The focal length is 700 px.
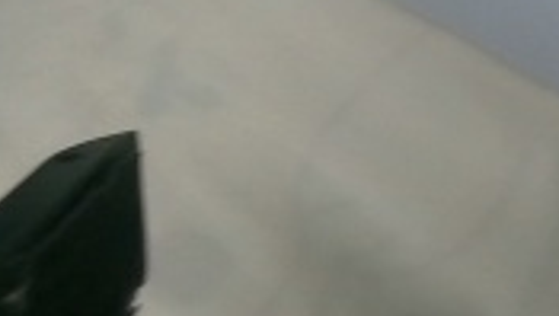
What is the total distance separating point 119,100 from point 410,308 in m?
0.10

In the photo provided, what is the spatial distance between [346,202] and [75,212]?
0.10 m

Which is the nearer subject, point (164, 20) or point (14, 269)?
point (14, 269)

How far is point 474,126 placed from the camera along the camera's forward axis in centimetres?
17.4

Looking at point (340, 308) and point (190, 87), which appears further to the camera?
point (190, 87)

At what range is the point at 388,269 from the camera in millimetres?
161

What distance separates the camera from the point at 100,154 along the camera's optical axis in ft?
0.30

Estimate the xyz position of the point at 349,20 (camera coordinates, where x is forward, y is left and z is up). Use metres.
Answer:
(0.198, -0.021, 0.040)

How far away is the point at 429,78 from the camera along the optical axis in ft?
0.60

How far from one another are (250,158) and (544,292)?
0.261 feet

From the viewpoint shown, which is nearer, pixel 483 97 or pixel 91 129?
pixel 483 97

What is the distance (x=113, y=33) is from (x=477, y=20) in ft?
0.35

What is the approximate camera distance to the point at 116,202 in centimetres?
8.8

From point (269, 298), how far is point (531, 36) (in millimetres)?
98

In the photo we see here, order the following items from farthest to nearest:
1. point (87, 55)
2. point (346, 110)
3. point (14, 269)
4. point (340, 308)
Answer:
point (87, 55) > point (346, 110) > point (340, 308) > point (14, 269)

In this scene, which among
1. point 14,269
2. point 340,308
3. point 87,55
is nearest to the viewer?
point 14,269

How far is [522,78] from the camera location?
0.580ft

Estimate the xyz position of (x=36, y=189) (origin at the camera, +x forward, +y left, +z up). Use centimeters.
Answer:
(8.2, 2.7, -0.4)

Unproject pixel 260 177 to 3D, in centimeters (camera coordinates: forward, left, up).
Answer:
(18.0, 0.4, -0.5)

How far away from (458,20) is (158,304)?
0.359 ft

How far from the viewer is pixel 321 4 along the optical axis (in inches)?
8.00

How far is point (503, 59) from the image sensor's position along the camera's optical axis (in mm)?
181

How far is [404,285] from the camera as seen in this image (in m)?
0.16
